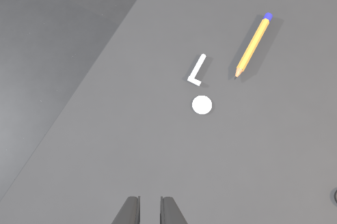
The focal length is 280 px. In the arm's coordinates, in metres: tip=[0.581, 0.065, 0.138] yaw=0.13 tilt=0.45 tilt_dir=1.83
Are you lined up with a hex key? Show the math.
Hex key: pixel (196, 70)
Going straight down, the gripper lands at: (161, 201)
Gap right in the image ~ 0.039 m
Gap up in the image ~ 0.151 m
Image right, in the arm's axes = (cos(yaw), sin(yaw)) = (cos(0.13), sin(0.13)) = (0.992, 0.130)
Image up, in the arm's axes = (-sin(yaw), cos(yaw)) = (-0.130, 0.992)
Move = gap right * image right + gap up * image up = 0.039 * (0.992, 0.130) + 0.151 * (-0.130, 0.992) = (0.019, 0.155) m
Goal = tip + move = (0.581, 0.065) + (0.019, 0.155) = (0.600, 0.220) m
Length of the move = sqrt(0.019**2 + 0.155**2) = 0.156 m
Lined up (within 0.02 m)? 0.156 >= 0.02, so no
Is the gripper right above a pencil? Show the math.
Pencil: pixel (253, 44)
Going straight down, the gripper lands at: (161, 201)
Gap right in the image ~ 0.109 m
Gap up in the image ~ 0.183 m
Image right, in the arm's axes = (cos(yaw), sin(yaw)) = (cos(0.13), sin(0.13)) = (0.992, 0.130)
Image up, in the arm's axes = (-sin(yaw), cos(yaw)) = (-0.130, 0.992)
Move = gap right * image right + gap up * image up = 0.109 * (0.992, 0.130) + 0.183 * (-0.130, 0.992) = (0.084, 0.196) m
Goal = tip + move = (0.581, 0.065) + (0.084, 0.196) = (0.665, 0.261) m
Length of the move = sqrt(0.084**2 + 0.196**2) = 0.213 m
Lined up (within 0.02 m)? 0.213 >= 0.02, so no
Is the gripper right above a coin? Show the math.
Coin: pixel (202, 104)
Going straight down, the gripper lands at: (161, 201)
Gap right in the image ~ 0.047 m
Gap up in the image ~ 0.109 m
Image right, in the arm's axes = (cos(yaw), sin(yaw)) = (cos(0.13), sin(0.13)) = (0.992, 0.130)
Image up, in the arm's axes = (-sin(yaw), cos(yaw)) = (-0.130, 0.992)
Move = gap right * image right + gap up * image up = 0.047 * (0.992, 0.130) + 0.109 * (-0.130, 0.992) = (0.032, 0.114) m
Goal = tip + move = (0.581, 0.065) + (0.032, 0.114) = (0.613, 0.179) m
Length of the move = sqrt(0.032**2 + 0.114**2) = 0.118 m
Lined up (within 0.02 m)? 0.118 >= 0.02, so no
